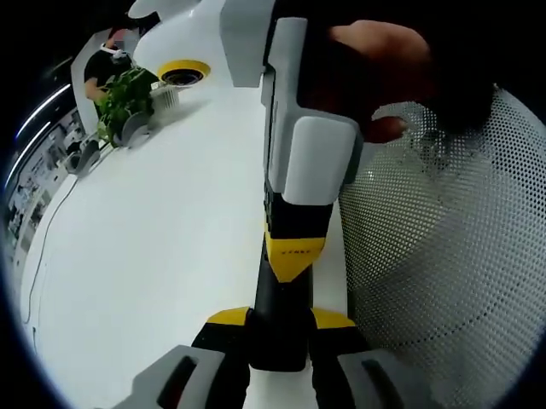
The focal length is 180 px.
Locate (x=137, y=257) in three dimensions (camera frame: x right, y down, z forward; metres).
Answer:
(-0.156, 0.041, 0.146)

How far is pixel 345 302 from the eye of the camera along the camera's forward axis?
0.13 metres

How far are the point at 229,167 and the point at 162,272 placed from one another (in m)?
0.16

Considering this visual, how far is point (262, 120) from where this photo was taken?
341 millimetres

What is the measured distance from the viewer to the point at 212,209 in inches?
7.30

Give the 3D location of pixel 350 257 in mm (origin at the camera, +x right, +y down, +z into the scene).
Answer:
(63, 35, 158)

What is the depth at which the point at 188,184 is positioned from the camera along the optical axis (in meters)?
0.21

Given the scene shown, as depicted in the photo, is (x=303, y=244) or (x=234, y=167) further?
(x=234, y=167)

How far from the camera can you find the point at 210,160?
9.72 inches

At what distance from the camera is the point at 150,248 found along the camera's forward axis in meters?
0.15

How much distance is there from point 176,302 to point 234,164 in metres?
0.19

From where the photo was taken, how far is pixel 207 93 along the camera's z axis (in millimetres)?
643

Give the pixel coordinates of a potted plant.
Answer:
[128,98]

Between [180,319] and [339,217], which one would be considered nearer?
[180,319]

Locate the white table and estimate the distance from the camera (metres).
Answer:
(153, 239), 0.161 metres

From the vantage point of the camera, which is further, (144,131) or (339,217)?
(144,131)

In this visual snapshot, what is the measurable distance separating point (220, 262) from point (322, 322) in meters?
0.10

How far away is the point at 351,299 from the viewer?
132mm

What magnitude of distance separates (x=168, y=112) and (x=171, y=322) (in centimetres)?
53.4

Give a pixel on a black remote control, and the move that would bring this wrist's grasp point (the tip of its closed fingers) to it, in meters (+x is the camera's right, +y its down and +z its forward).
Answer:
[275,294], offset (-0.002, -0.001, -0.011)
